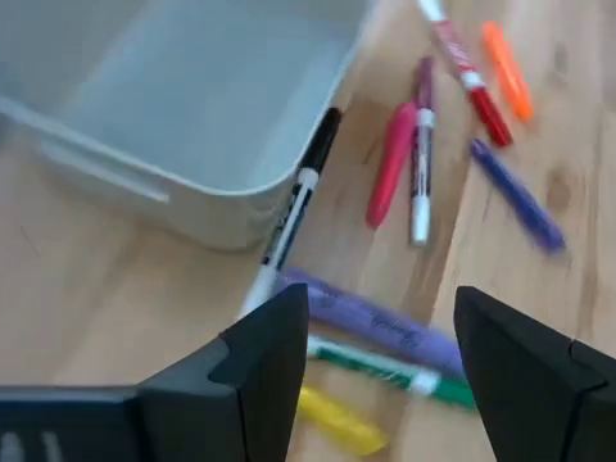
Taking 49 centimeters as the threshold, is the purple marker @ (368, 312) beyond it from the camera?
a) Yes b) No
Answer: b)
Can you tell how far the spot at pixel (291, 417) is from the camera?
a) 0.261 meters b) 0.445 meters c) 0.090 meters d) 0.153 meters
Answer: c)
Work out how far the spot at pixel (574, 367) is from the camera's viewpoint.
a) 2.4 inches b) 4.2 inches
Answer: a)
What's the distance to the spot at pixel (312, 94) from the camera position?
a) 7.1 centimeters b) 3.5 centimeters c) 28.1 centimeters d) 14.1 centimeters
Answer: c)
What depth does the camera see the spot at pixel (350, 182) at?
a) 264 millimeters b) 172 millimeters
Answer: a)
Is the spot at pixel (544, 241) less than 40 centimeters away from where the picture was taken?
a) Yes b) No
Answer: a)
